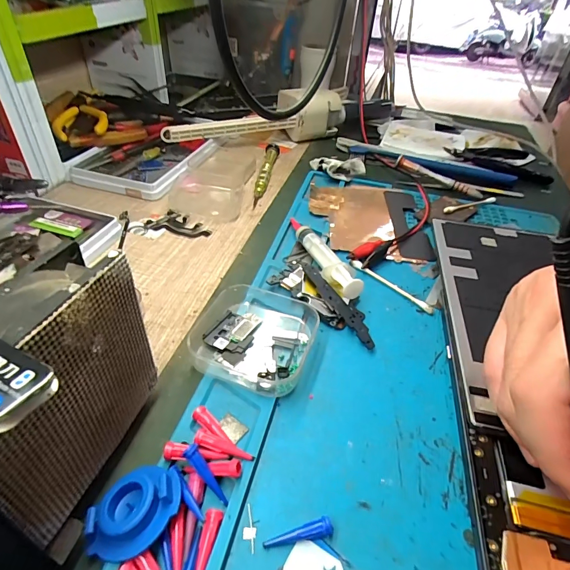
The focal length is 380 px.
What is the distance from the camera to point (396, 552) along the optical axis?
0.488 ft

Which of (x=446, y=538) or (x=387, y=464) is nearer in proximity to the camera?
(x=446, y=538)

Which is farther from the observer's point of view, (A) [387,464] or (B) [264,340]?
(B) [264,340]

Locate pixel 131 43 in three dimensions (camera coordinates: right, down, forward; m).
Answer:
(-0.181, -0.285, 0.445)

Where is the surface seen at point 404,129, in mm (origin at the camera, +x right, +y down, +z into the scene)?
(158, -206, 498)

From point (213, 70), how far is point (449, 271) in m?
0.549

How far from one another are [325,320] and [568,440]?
5.32 inches

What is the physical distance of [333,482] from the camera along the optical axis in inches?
6.55

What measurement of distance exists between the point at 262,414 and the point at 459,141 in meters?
0.447

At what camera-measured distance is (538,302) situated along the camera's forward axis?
0.150 m

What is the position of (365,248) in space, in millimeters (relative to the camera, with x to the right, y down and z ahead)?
(61, -28, 286)

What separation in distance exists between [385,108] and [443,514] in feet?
1.555

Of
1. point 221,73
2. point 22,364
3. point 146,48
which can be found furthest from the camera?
point 221,73

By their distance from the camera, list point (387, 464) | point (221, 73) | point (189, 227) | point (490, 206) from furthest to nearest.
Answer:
point (221, 73), point (490, 206), point (189, 227), point (387, 464)

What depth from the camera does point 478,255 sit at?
286 mm

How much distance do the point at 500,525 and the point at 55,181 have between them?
40.7 cm

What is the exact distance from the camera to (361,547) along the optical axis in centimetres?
14.9

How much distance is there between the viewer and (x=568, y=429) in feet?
0.415

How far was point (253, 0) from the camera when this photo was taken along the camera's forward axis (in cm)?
48.2

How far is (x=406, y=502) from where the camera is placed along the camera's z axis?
163 millimetres

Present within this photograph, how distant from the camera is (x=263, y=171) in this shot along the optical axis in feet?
1.264

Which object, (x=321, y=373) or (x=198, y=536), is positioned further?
(x=321, y=373)

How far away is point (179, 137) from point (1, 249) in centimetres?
22.1
